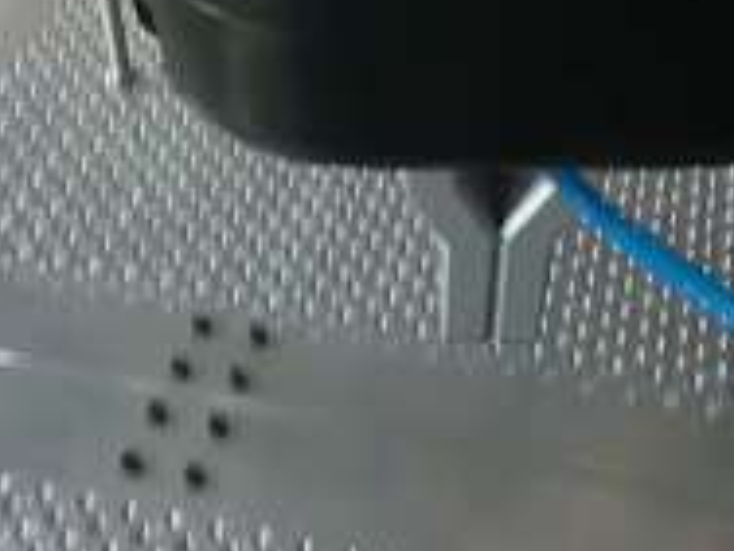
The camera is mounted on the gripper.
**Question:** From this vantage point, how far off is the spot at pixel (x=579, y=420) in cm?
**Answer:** approx. 56.4 cm

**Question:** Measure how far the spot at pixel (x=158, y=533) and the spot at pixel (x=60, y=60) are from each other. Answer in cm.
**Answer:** approx. 37.6 cm

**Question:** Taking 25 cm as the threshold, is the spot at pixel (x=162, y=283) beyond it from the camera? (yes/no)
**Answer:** yes

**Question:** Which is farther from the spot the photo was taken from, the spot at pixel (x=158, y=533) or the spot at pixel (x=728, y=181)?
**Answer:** the spot at pixel (x=728, y=181)

